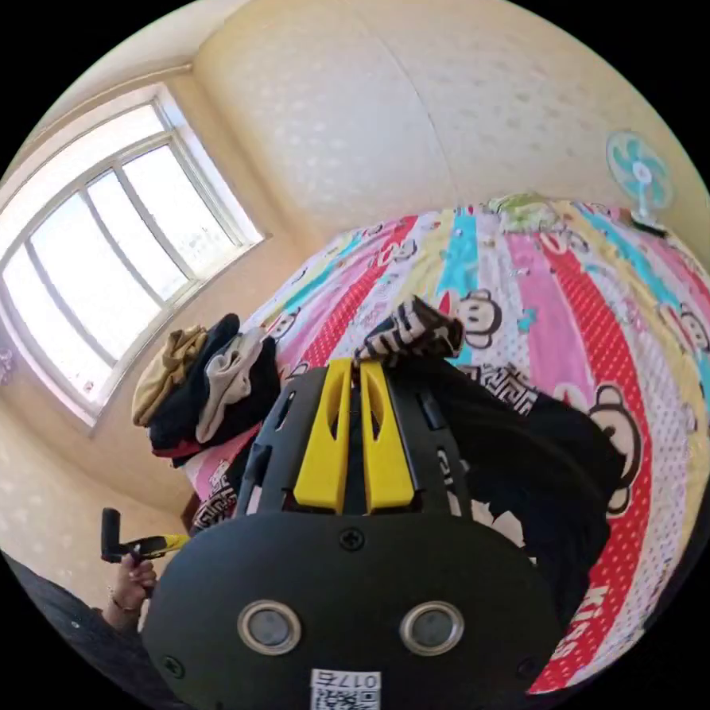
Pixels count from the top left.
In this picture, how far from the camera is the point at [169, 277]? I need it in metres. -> Roughly 1.39 meters.
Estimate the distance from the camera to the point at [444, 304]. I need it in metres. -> Roughly 0.63 meters.
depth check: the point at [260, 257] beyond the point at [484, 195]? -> Yes.
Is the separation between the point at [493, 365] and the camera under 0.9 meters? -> Yes.
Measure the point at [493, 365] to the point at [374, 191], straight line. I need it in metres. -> Roughly 1.63 meters.
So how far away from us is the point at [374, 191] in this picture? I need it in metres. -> Roughly 1.44 meters.
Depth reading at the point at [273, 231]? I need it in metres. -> Roughly 1.87 meters.
